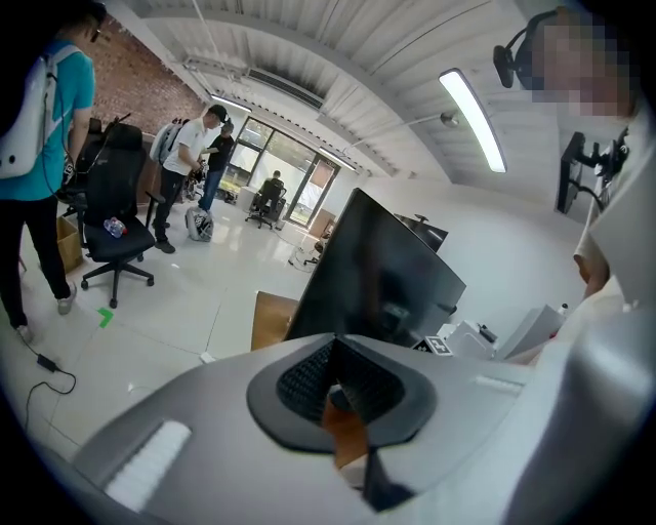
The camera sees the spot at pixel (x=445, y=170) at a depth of 206.4 centimeters.
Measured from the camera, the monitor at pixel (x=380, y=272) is 23.2 centimeters away.
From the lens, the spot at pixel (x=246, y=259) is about 205.2 centimeters away.
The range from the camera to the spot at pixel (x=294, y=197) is 502.1 centimeters.
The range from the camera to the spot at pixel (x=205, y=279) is 134.0 centimeters.
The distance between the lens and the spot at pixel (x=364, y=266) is 21.3 centimeters.
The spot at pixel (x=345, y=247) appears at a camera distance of 18.9 centimeters.
